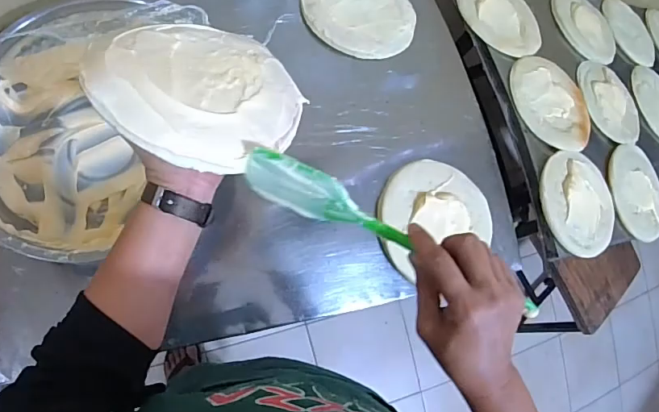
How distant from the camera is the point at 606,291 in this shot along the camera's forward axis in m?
1.137

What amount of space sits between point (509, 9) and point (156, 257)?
34.86 inches

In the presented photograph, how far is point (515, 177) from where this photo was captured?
1178 millimetres

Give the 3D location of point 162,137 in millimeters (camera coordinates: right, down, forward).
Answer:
(-120, -53, 348)

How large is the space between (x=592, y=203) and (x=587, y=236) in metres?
0.064

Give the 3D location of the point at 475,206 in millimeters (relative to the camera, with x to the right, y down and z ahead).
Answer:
(236, -6, 775)

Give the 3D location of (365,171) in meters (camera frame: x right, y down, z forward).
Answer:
(0.057, -0.055, 0.778)

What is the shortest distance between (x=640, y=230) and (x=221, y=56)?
2.937 ft

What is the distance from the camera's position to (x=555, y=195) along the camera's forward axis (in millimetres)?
845

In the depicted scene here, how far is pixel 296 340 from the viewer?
1394 mm

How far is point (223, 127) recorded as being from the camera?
379mm

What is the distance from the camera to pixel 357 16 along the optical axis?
32.54 inches

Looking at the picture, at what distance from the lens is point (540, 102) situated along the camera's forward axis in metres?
0.881

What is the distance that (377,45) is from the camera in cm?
81.8

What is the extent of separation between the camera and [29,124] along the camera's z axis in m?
0.652
